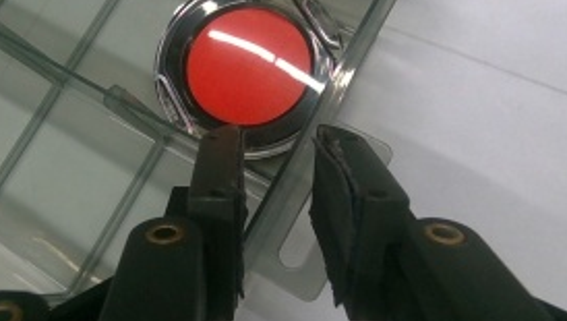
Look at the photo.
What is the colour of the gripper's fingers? Black
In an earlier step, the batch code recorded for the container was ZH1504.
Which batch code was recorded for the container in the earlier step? ZH1504
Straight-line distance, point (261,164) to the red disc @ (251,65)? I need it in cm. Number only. 3.2
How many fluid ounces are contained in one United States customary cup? One United States customary cup contains 8 fluid ounces.
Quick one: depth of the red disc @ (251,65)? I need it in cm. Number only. 14.1
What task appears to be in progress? Handling a transparent plastic box
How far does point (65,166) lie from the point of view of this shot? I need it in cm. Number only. 15.2
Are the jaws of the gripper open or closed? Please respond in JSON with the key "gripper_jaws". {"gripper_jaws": "open"}
